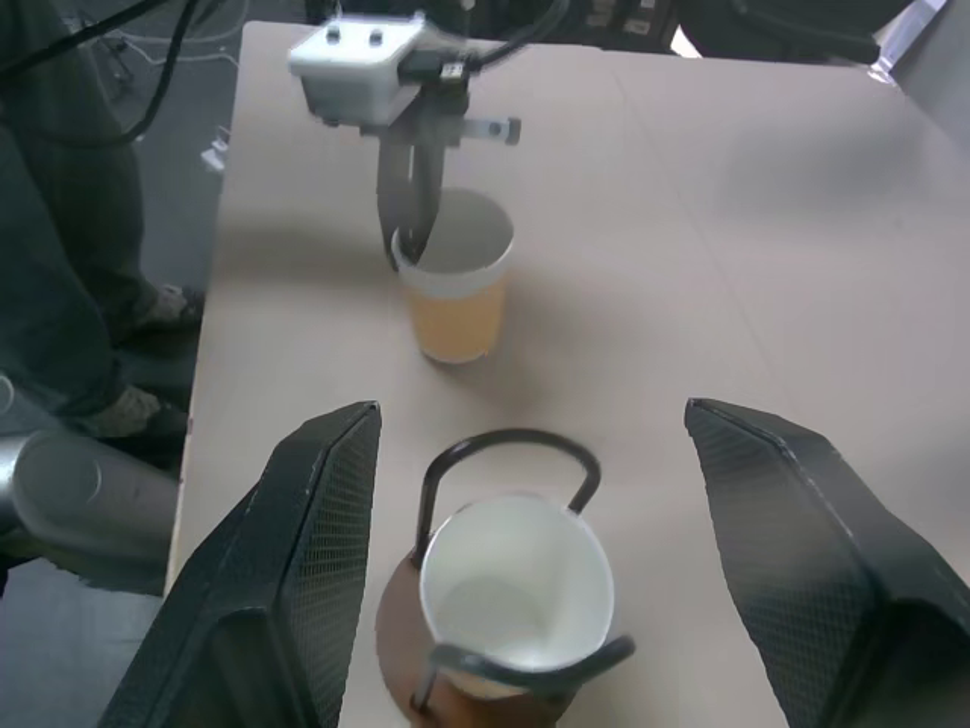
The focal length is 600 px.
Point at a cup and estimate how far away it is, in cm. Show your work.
Location: (456, 284)
Opposite edges: (398, 268), (505, 283)
Apparent size = √((505 − 398)² + (283 − 268)²) = 108 px
Physical size ≈ 6.1 cm
Distance from the camera = focal length × physical size ÷ apparent size = 600 × 6.1 ÷ 108 = 33.9 cm
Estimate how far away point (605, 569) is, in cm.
22.5
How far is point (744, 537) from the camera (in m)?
0.082
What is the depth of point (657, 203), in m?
0.518
